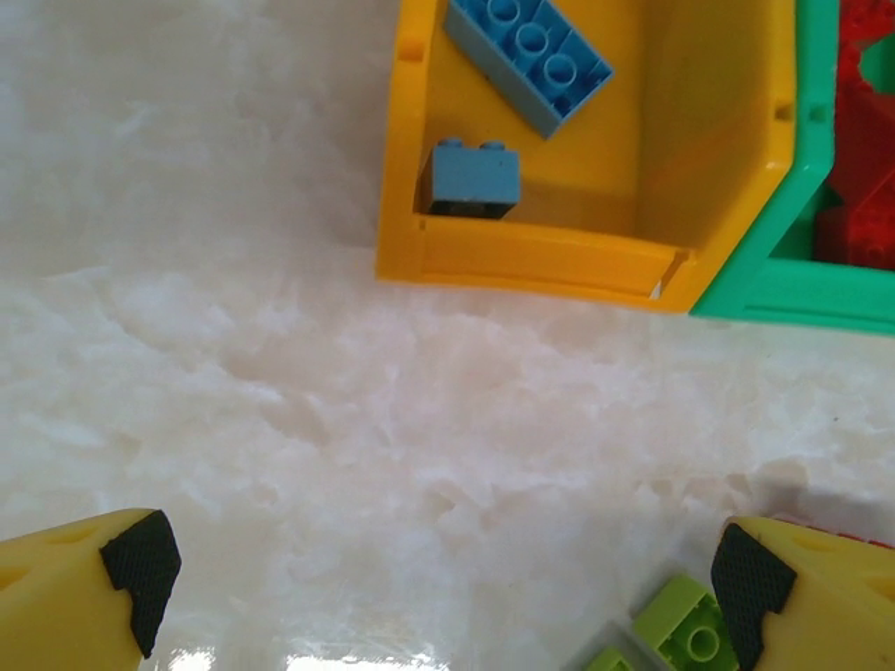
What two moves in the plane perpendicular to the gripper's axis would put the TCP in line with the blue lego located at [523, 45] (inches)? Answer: 1.3 in to the right, 3.2 in up
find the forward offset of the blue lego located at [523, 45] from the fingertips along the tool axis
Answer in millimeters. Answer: 180 mm
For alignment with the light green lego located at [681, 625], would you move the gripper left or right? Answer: right
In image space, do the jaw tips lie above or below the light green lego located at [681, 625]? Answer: above
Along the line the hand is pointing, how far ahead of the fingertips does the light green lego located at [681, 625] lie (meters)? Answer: 0.074 m
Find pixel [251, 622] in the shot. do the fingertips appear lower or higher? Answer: higher
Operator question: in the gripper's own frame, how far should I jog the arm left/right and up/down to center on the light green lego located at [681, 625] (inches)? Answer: 3.7 in to the right, 4.8 in down
